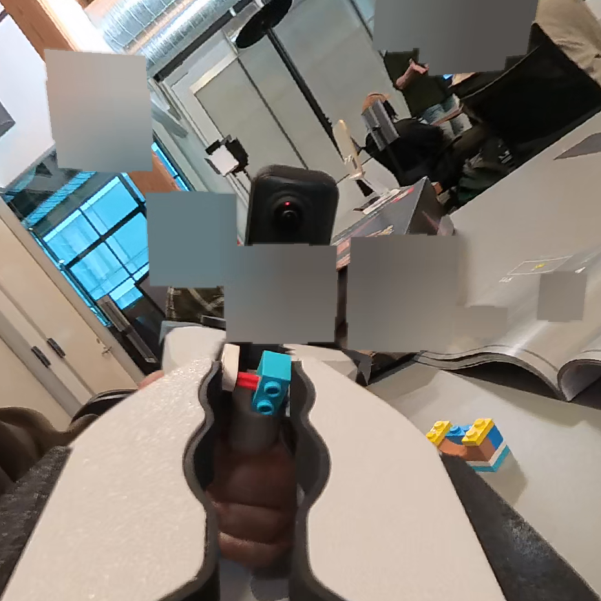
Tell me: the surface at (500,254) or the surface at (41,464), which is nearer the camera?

I'd say the surface at (41,464).

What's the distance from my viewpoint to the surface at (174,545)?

I'd say 6.9 cm.

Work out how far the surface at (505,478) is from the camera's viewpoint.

Roughly 23.3 cm from the viewpoint.

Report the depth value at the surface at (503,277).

Its depth is about 46.3 cm.

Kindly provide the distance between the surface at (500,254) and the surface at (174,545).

~49.6 cm

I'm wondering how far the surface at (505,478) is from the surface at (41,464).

21.1 cm or so.

